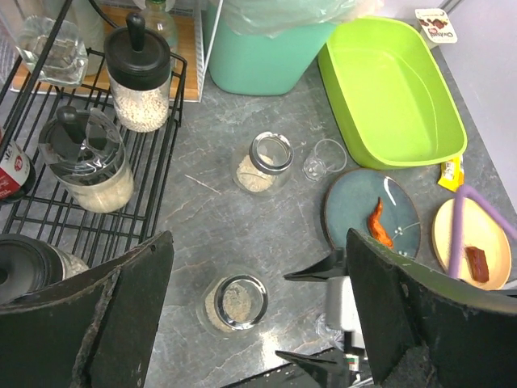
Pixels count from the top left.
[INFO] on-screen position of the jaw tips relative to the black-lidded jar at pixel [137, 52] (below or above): below
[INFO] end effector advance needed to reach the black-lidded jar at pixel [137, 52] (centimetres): 21.6
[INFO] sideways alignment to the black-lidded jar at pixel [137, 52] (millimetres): 116 to the left
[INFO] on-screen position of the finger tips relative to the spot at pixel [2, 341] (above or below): above
